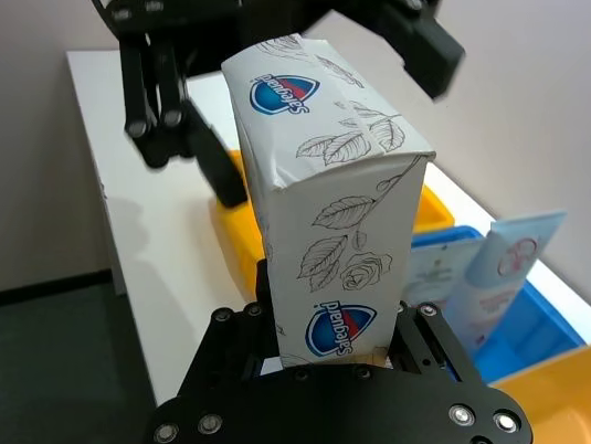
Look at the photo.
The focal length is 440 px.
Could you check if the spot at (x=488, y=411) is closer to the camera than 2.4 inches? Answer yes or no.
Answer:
No.
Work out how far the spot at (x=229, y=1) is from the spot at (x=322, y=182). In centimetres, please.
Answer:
9.0 centimetres.
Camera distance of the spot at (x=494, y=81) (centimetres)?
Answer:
56.3 centimetres.
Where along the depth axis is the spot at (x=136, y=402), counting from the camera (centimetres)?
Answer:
97.8 centimetres.
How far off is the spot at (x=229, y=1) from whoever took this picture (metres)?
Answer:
0.144 metres.
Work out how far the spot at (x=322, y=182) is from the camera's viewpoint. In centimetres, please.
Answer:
8.9 centimetres.
